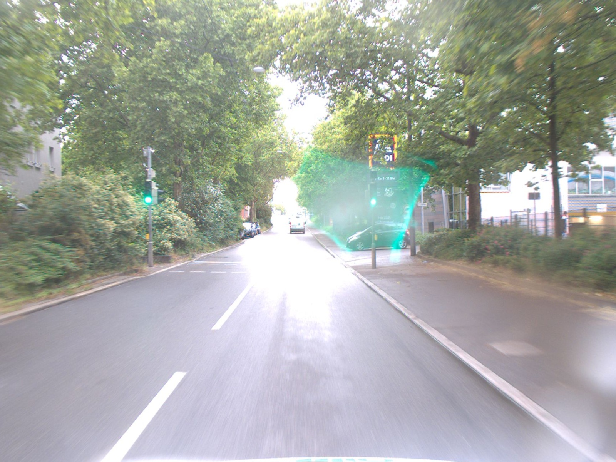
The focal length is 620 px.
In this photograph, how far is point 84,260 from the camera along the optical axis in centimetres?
1494

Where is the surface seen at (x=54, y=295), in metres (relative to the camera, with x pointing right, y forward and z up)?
(-5.14, 12.63, -1.24)

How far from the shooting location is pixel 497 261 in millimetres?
18400

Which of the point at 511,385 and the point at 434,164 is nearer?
the point at 511,385

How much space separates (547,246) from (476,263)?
4.17 m

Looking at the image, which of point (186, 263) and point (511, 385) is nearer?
point (511, 385)

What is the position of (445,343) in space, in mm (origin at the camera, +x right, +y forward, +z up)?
(1857, 8388, -1445)

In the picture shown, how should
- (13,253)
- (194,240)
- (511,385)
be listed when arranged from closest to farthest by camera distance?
(511,385) < (13,253) < (194,240)

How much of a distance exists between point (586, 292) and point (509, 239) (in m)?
7.49

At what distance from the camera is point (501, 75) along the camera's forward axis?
10169 millimetres

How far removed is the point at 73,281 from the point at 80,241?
132 centimetres

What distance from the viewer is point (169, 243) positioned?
84.3 feet

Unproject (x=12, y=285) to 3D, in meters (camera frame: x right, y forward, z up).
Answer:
(-5.27, 11.15, -0.92)

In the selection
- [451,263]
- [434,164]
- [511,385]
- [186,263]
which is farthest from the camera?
[186,263]

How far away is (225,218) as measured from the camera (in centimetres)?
4153

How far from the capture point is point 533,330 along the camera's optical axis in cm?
891

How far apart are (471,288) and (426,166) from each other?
9.46m

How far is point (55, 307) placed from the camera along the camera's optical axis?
37.6ft

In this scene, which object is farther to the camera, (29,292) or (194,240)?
(194,240)

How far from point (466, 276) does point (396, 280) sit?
2184mm

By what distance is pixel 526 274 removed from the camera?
15433mm

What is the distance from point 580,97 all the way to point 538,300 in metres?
4.23

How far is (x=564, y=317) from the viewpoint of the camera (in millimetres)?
9860
